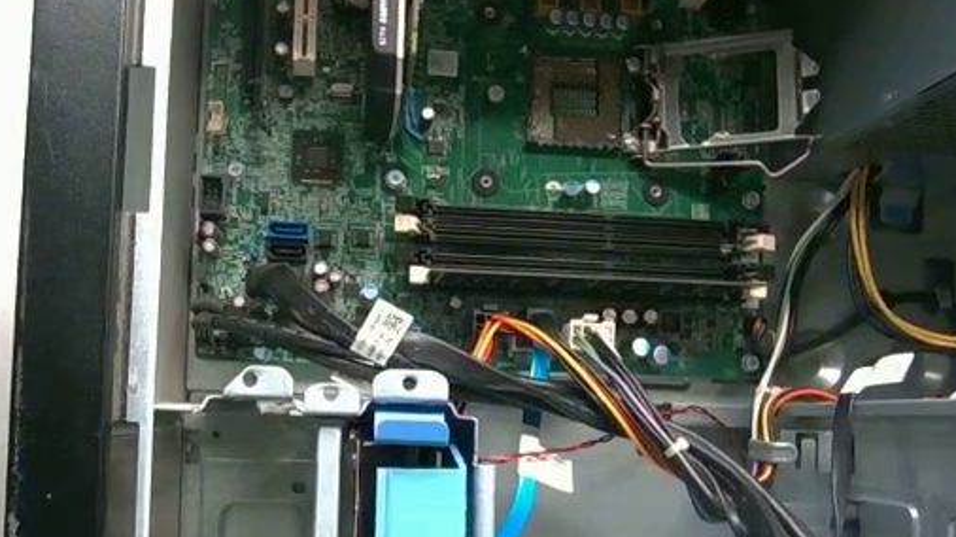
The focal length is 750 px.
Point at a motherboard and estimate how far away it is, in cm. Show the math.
Position in the image: (469, 116)
Edges: (198, 134), (759, 150)
Size in the image = sqrt((759 - 198)^2 + (150 - 134)^2) = 561 px
Actual size ≈ 23.9 cm
Distance = focal length * actual size / size in the image = 750 * 23.9 / 561 = 32.0 cm
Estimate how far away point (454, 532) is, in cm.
17.4
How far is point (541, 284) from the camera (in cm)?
30.2
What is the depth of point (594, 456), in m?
0.341
